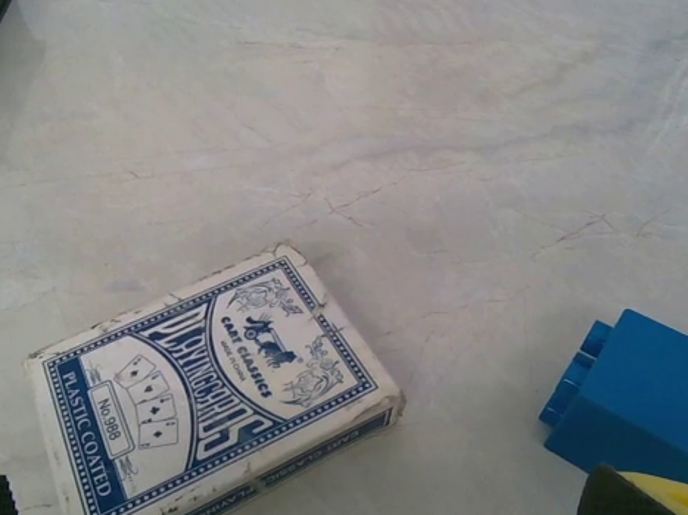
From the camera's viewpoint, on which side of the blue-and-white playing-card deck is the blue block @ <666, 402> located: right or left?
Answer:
Right
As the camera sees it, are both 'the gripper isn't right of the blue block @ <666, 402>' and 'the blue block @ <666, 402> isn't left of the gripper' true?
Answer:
Yes
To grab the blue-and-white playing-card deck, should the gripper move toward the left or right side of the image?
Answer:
Left
